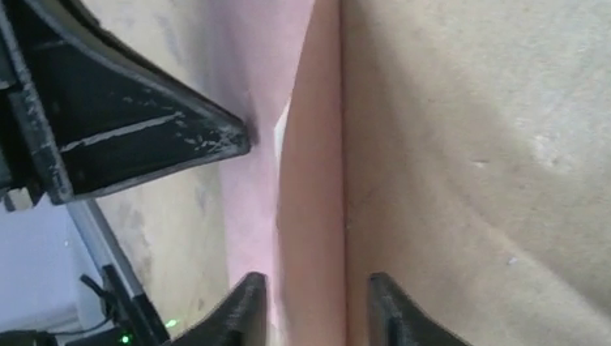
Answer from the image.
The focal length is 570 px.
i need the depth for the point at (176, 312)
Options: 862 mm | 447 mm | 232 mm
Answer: 447 mm
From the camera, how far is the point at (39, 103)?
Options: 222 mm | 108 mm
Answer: 222 mm
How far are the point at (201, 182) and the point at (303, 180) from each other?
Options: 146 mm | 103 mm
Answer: 146 mm
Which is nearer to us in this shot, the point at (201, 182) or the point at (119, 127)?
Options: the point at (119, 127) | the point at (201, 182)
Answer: the point at (119, 127)
